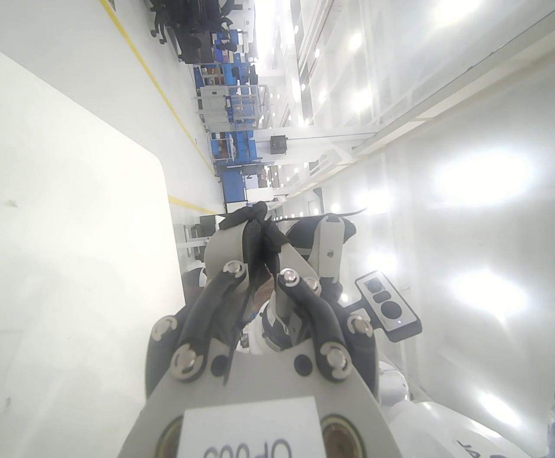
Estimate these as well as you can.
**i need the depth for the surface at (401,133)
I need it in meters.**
~6.256 meters

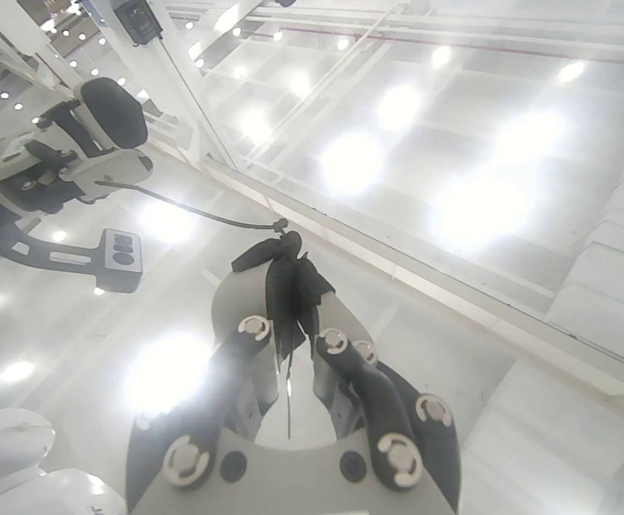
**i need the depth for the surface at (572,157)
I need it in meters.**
~5.796 meters

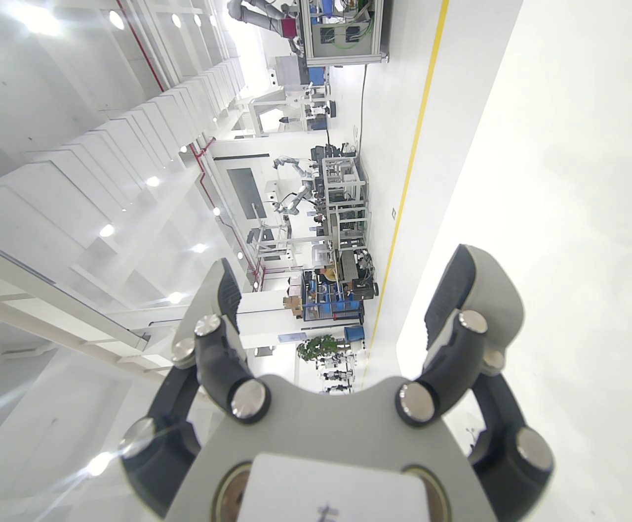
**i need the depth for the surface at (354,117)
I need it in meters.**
~4.701 meters

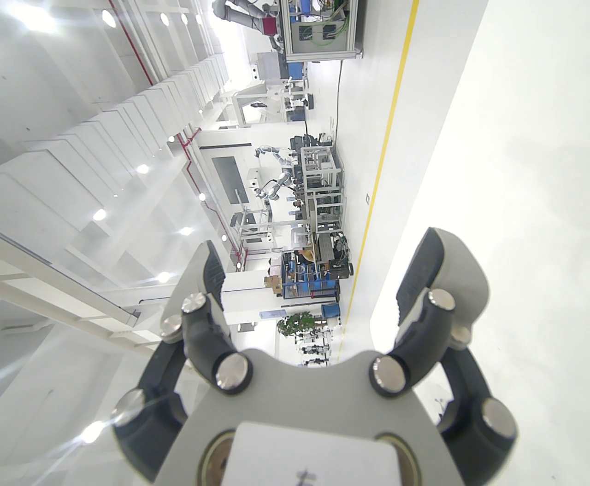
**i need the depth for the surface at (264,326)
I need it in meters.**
~9.339 meters

